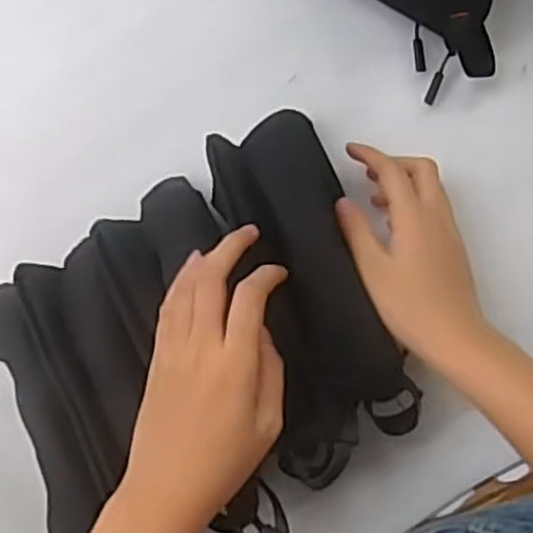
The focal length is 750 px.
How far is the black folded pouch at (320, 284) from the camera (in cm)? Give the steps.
Edges: (264, 120), (371, 412)
Physical size ≈ 19.5 cm
Size in the image = √((371 - 264)² + (412 - 120)²) = 311 px
Distance = focal length · physical size / size in the image = 750 · 19.5 / 311 = 47.0 cm
